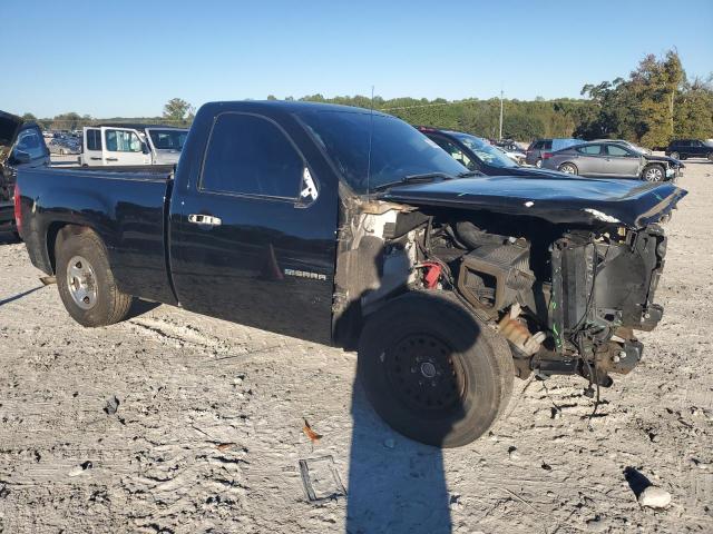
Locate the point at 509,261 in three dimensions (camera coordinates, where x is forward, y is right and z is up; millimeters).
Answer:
(3186, 854, 28)

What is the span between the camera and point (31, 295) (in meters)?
6.29

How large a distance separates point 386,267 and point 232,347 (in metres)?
1.82

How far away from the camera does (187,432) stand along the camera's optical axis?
3396mm

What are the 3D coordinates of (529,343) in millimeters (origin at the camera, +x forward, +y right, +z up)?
(3305, 1002, -441)

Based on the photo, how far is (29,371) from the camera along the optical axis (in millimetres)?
4305

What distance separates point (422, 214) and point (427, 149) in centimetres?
110

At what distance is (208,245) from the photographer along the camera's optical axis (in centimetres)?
389

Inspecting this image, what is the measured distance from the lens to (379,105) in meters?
4.85

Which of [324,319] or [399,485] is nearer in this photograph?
[399,485]

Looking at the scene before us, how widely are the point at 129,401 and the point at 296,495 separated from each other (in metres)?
1.58

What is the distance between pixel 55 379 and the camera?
13.6 feet

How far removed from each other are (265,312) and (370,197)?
1.06 m

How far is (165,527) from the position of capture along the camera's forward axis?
258 cm

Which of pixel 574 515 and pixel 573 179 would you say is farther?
pixel 573 179

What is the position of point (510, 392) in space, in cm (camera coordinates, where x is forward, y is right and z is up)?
(309, 84, -68)

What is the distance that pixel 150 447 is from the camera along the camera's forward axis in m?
3.23

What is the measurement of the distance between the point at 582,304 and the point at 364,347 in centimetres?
124

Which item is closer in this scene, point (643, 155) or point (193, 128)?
point (193, 128)

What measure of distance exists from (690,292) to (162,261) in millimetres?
5590

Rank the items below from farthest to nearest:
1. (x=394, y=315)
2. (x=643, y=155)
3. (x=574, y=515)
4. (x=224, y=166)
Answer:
(x=643, y=155) → (x=224, y=166) → (x=394, y=315) → (x=574, y=515)

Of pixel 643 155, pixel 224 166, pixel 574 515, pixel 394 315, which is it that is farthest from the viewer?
pixel 643 155

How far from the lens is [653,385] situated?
4.06 meters
